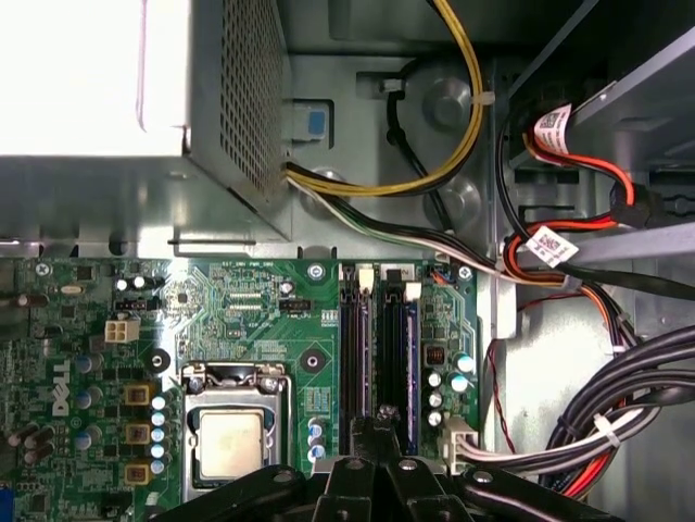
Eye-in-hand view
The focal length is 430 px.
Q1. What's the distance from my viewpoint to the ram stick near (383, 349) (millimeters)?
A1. The ram stick near (383, 349) sits about 203 mm away.

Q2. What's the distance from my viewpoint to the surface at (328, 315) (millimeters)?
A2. The surface at (328, 315) sits about 211 mm away.

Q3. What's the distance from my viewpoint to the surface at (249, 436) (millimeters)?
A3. The surface at (249, 436) sits about 202 mm away.

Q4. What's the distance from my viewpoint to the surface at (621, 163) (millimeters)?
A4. The surface at (621, 163) sits about 206 mm away.

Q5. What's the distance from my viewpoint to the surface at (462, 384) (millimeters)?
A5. The surface at (462, 384) sits about 203 mm away.

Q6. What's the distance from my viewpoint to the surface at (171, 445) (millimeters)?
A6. The surface at (171, 445) sits about 203 mm away.

